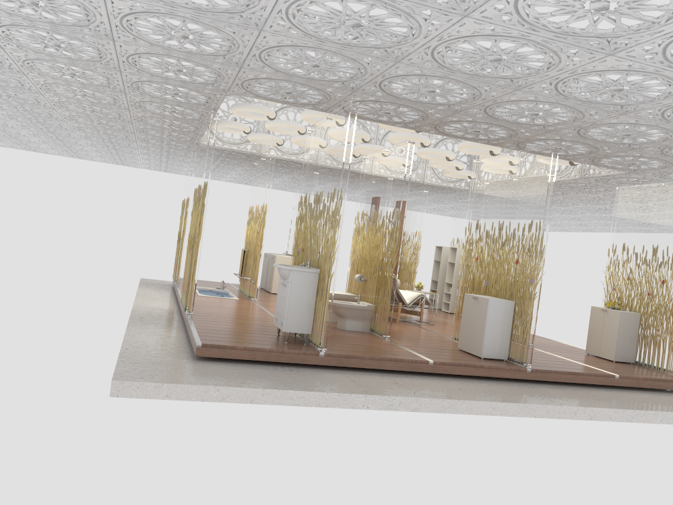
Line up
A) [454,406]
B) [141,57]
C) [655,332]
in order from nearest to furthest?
[454,406] → [141,57] → [655,332]

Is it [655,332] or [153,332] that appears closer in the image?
[153,332]

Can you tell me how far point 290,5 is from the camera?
4.36 m

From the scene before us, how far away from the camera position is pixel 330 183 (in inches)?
256

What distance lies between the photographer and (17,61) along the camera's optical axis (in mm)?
7019

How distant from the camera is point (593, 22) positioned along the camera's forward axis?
3.99m

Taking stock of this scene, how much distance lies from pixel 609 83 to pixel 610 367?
416cm

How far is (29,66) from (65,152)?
1006cm

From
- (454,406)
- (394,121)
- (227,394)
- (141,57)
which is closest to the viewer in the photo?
(227,394)

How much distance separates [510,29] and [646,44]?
952 mm

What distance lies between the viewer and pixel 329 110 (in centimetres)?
751

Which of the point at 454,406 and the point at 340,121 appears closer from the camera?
the point at 454,406

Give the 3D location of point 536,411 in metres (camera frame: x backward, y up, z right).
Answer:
(-5.80, -1.54, 1.94)

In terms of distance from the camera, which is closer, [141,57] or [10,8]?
[10,8]

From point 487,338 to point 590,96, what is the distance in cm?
299

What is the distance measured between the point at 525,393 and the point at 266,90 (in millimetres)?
4407

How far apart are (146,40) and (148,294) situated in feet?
20.1

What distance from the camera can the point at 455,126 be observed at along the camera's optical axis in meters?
7.49

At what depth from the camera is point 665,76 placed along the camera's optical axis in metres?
4.81

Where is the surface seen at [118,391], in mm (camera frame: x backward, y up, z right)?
(-4675, -1086, -1708)

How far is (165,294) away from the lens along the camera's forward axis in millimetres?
11082

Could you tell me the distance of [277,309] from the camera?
6.83 m

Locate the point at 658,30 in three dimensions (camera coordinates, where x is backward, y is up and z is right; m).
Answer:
(-3.98, 1.48, 2.15)
